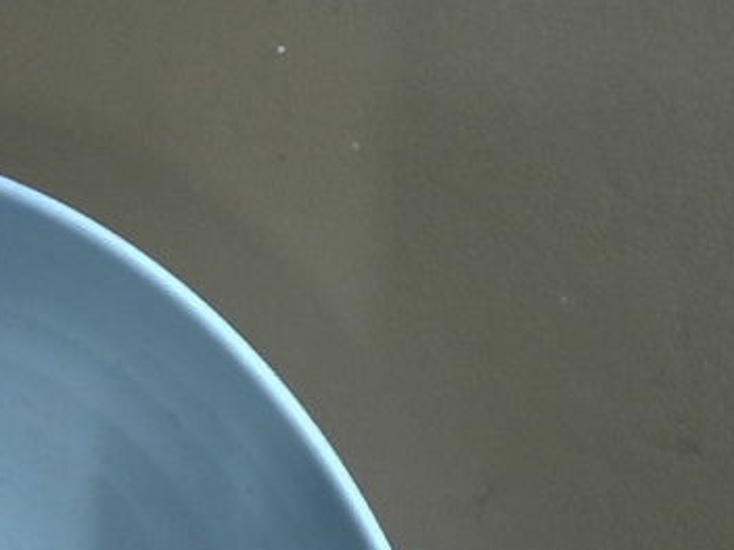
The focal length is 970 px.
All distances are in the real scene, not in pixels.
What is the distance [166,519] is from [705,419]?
9.1cm

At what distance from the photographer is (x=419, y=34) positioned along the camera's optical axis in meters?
0.170

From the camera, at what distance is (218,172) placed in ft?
0.570

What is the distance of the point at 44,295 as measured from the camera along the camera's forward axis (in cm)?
16.1

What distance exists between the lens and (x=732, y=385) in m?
0.159

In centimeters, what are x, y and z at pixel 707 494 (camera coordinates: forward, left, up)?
(15.8, -5.4, -3.5)

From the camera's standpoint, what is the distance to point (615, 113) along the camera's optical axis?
0.164 meters

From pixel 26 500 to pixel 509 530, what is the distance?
0.084m

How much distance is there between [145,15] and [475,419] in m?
0.095

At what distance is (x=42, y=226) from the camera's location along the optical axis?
15.4 cm

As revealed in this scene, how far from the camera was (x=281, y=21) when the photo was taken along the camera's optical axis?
17.4 cm

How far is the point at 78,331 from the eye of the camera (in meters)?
0.162

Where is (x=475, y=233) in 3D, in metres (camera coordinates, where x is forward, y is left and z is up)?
(0.166, -0.019, 0.007)

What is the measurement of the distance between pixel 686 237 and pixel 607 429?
34 mm

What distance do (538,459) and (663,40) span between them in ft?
0.240

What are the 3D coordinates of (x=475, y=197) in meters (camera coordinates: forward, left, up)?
(0.167, -0.019, 0.013)

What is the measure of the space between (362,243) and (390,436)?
3.3cm

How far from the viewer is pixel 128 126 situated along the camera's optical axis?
177mm
